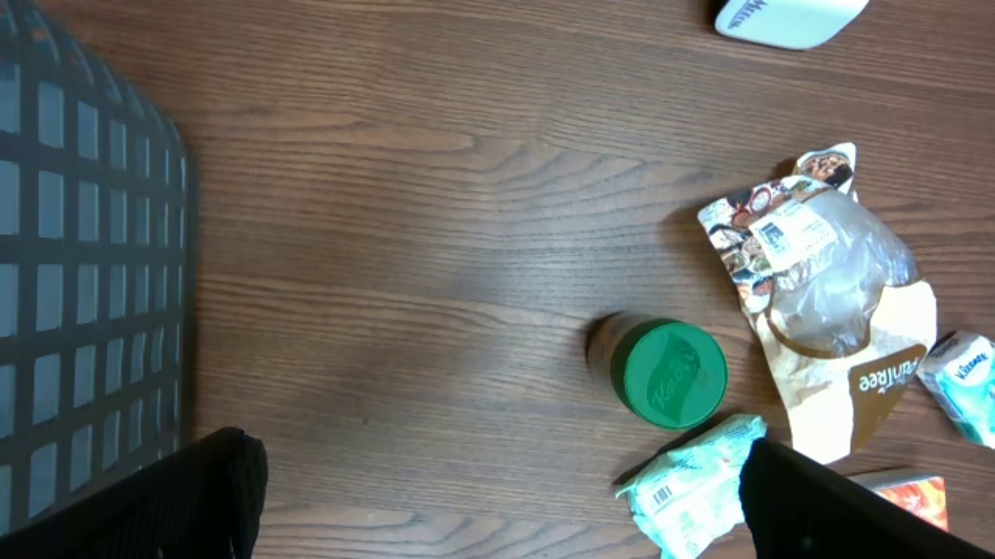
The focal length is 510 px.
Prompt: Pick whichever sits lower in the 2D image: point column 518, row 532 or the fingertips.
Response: Point column 518, row 532

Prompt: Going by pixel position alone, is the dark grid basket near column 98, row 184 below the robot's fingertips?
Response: No

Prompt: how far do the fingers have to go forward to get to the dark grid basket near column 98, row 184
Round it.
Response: 0.15 m

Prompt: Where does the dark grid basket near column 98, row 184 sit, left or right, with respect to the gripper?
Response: Left

